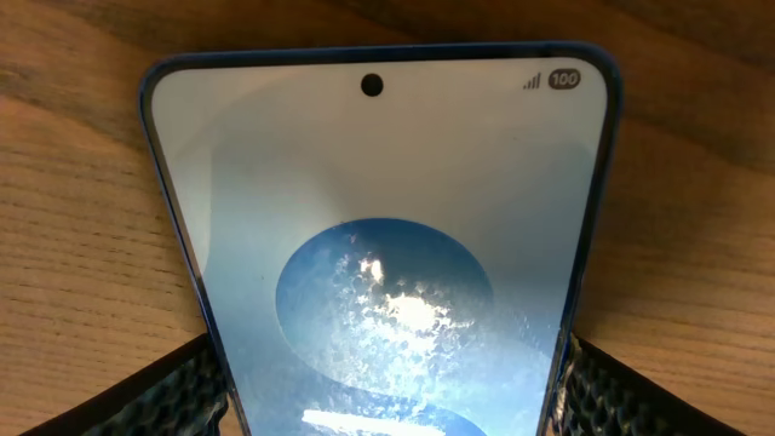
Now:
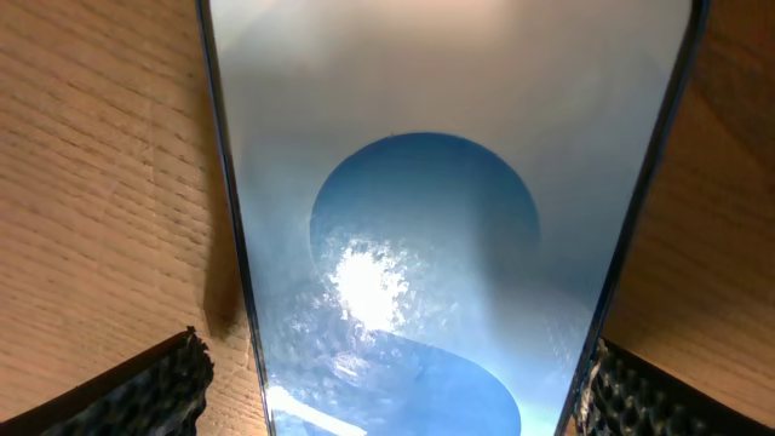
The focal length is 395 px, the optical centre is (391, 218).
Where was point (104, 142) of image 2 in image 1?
[18, 328]
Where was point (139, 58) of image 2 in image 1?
[16, 263]
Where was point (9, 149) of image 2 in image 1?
out of view
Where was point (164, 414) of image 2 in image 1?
on the gripper
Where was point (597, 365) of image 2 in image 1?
on the gripper
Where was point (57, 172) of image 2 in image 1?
out of view
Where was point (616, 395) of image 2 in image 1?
on the gripper
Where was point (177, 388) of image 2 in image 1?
on the gripper
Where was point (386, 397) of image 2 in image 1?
out of view
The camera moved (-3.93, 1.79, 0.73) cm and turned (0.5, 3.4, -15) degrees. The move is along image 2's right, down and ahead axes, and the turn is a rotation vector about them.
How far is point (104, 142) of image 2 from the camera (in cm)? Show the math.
Same point in image 1: (18, 328)
Lens distortion: small
With the camera's turn undone = (18, 328) rotated by (-0.5, -3.4, 15) degrees = (-47, 229)
Disparity in x = -47 − 104 = -151 px
Pixels from centre = -47 − 391 = -438 px
Depth = (focal length × move right − pixels from centre × move ahead) ÷ disparity = (395 × (-3.93) − (-438) × 0.73) ÷ (-151) = (-1552.35 − (-319.74)) ÷ (-151) = -1232.61 ÷ (-151) = 8.2 cm
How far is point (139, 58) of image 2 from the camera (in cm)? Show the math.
Same point in image 1: (16, 263)
Lens distortion: small
With the camera's turn undone = (16, 263) rotated by (-0.5, -3.4, 15) degrees = (-30, 161)
Disparity in x = -30 − 139 = -169 px
Pixels from centre = -30 − 391 = -421 px
Depth = (focal length × move right − pixels from centre × move ahead) ÷ disparity = (395 × (-3.93) − (-421) × 0.73) ÷ (-169) = (-1552.35 − (-307.33)) ÷ (-169) = -1245.02 ÷ (-169) = 7.4 cm
